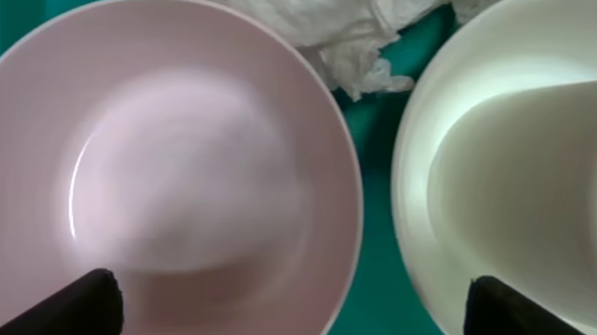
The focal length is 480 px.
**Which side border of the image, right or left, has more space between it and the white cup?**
left

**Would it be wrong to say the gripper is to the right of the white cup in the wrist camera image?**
yes

